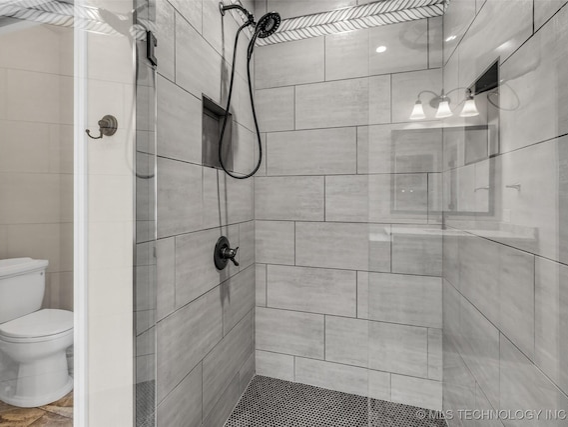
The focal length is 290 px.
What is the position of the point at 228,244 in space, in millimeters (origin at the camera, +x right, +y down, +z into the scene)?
(-284, 156, 1479)

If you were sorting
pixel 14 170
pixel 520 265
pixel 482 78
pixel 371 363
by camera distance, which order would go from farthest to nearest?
1. pixel 371 363
2. pixel 482 78
3. pixel 520 265
4. pixel 14 170

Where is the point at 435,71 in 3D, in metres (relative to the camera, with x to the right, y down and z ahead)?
(0.63, -0.59, 1.23)

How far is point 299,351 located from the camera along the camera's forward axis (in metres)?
1.79

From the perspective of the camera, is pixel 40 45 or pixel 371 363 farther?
pixel 371 363

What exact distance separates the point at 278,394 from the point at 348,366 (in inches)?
17.3

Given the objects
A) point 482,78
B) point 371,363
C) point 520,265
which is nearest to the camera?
point 520,265

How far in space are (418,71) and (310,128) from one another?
2.11 feet

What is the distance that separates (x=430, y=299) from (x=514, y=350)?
422mm

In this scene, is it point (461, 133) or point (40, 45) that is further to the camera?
point (461, 133)

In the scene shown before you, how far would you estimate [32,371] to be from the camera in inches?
26.7

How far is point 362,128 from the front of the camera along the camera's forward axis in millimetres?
1628

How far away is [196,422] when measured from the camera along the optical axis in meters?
1.22

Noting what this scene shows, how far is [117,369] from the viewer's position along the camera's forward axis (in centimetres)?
88

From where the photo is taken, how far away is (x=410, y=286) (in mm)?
1336

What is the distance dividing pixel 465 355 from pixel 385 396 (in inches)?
19.5

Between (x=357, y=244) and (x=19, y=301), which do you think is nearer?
(x=19, y=301)

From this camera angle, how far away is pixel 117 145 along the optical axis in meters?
0.86

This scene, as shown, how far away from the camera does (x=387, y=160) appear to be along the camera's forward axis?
1.39 m

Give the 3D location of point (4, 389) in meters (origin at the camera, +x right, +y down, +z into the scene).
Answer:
(-0.61, 0.38, 0.63)

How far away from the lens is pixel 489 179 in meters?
1.00

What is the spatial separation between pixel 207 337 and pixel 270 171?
1006mm

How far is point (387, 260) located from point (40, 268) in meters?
1.29
